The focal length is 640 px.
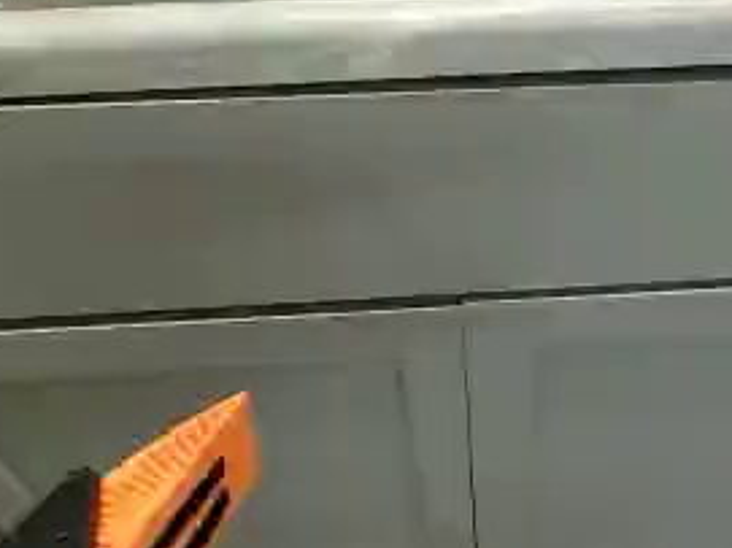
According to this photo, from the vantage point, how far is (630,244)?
389 millimetres

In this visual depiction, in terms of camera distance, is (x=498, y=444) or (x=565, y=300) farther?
(x=498, y=444)

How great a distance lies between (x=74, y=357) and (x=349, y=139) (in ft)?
0.863

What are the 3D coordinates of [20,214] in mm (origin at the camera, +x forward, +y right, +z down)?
(426, -198, -35)

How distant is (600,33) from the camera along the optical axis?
1.044ft

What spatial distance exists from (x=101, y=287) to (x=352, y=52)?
0.759 feet

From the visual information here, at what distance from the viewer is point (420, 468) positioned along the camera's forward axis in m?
0.552

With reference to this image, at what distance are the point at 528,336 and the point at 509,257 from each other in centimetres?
7.0

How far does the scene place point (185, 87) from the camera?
370mm

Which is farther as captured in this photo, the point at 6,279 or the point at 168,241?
the point at 6,279

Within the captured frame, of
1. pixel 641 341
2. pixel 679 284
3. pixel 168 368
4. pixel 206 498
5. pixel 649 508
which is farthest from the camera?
pixel 649 508

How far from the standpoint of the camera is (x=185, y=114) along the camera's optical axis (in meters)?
0.372

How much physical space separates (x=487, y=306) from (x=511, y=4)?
19.4 cm

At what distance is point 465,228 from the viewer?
15.59 inches

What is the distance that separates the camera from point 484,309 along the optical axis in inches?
16.99

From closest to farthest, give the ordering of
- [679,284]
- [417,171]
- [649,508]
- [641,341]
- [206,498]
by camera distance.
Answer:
[206,498]
[417,171]
[679,284]
[641,341]
[649,508]

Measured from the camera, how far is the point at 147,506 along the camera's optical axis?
144 mm

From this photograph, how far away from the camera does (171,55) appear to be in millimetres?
357

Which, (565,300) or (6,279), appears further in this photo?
(6,279)

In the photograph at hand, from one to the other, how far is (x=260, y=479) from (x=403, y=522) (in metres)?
0.143

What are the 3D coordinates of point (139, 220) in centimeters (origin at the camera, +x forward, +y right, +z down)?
(41.9, -13.1, -3.2)

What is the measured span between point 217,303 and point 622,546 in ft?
1.606

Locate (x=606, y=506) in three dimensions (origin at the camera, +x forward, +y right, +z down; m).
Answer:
(0.586, 0.229, 0.225)
